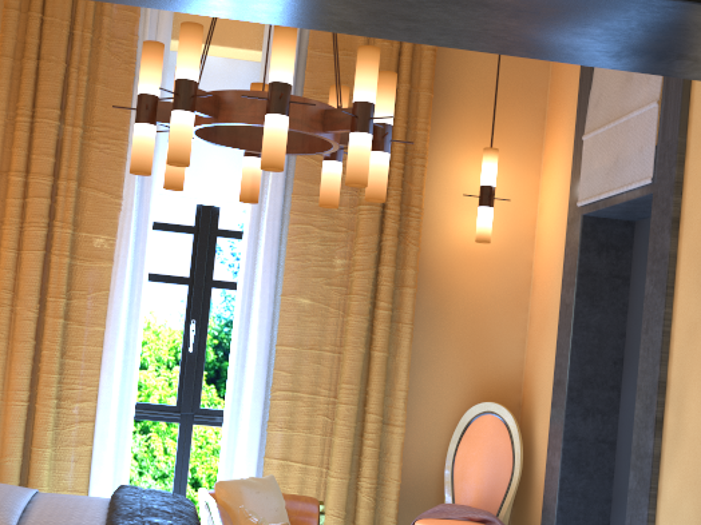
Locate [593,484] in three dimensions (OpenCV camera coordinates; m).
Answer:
(1.24, 1.14, 6.08)

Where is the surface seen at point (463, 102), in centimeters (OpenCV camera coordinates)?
(65, -93, 696)

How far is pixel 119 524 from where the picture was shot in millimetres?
4341

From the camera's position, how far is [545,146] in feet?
23.0

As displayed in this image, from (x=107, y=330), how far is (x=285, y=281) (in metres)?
1.01

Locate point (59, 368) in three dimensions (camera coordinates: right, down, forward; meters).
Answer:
(-1.57, 0.57, 6.31)

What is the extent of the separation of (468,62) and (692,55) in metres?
4.03

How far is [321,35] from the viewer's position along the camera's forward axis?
6688mm

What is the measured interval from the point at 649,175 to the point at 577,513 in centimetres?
182

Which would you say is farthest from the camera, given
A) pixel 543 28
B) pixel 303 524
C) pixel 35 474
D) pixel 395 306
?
pixel 395 306

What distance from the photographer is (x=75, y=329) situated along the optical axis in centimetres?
633

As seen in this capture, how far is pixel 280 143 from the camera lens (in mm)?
4303

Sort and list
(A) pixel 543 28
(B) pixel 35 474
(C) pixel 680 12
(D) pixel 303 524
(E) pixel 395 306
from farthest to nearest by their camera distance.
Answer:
(E) pixel 395 306 → (B) pixel 35 474 → (D) pixel 303 524 → (A) pixel 543 28 → (C) pixel 680 12

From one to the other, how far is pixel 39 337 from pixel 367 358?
1.80 meters

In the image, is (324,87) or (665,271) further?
(324,87)

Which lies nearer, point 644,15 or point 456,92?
point 644,15

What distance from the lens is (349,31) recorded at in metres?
3.04

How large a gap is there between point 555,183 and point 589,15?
4.04m

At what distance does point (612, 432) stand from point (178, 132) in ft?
9.71

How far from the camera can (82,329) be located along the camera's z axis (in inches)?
249

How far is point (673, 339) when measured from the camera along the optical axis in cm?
504

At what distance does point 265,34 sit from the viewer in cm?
670

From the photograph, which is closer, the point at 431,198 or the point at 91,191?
the point at 91,191
